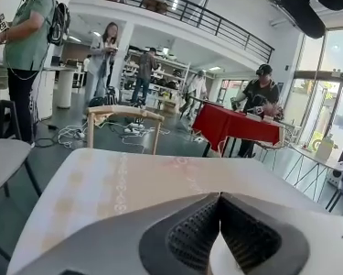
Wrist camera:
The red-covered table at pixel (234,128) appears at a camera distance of 3.8 ft.
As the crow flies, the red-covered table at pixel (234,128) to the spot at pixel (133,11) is 14.7 ft.
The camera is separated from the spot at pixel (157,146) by 6.7 ft.
